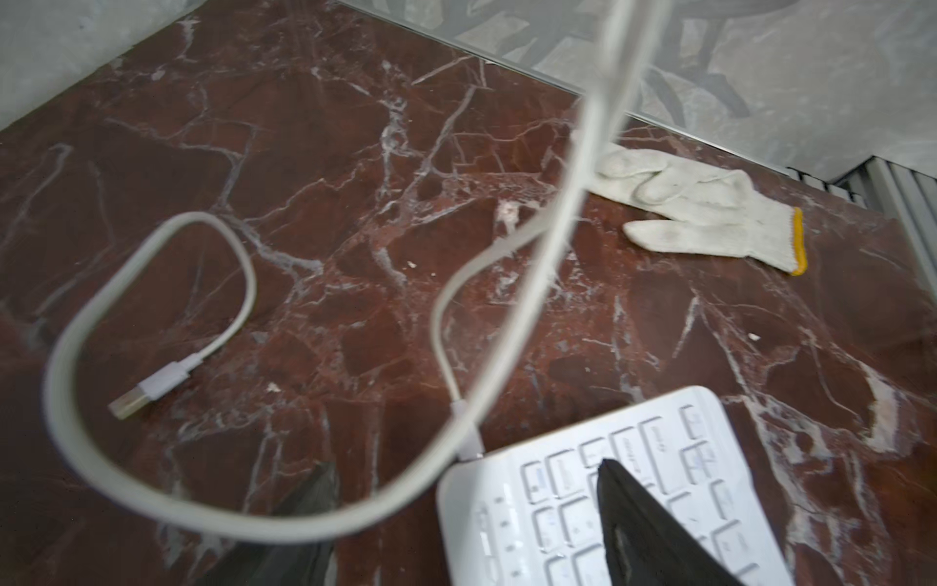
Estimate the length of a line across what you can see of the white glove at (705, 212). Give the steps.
Physical span ≈ 19.2 cm
Edges: (589, 185), (802, 235)
Apparent span = sqrt((802 - 589)^2 + (235 - 185)^2) = 219 px
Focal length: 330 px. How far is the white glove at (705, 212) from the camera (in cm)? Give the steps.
Distance from the camera = focal length * physical span / apparent span = 330 * 19.2 / 219 = 28.9 cm
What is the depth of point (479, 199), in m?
0.255
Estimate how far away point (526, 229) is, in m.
0.249
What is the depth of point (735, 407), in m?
0.211
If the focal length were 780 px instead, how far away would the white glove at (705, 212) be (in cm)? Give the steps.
Distance from the camera = focal length * physical span / apparent span = 780 * 19.2 / 219 = 68.4 cm
